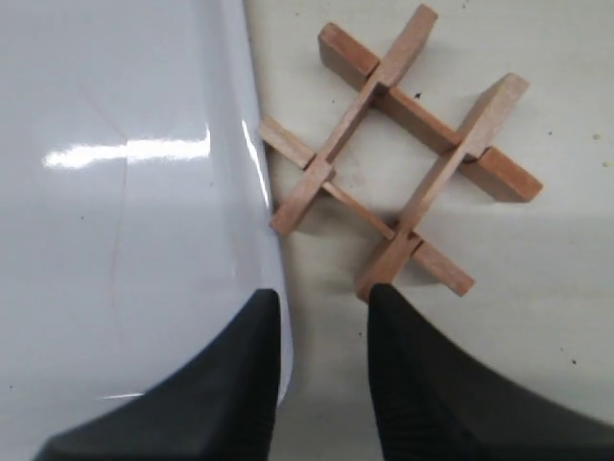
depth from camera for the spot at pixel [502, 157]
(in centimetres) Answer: 13.2 centimetres
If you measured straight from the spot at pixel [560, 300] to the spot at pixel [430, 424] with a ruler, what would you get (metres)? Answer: 0.109 metres
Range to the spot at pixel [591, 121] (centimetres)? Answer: 15.1 centimetres
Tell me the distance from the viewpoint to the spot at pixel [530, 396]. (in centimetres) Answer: 6.8 centimetres
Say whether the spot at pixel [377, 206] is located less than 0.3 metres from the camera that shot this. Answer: yes
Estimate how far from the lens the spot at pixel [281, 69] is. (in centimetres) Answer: 15.9 centimetres
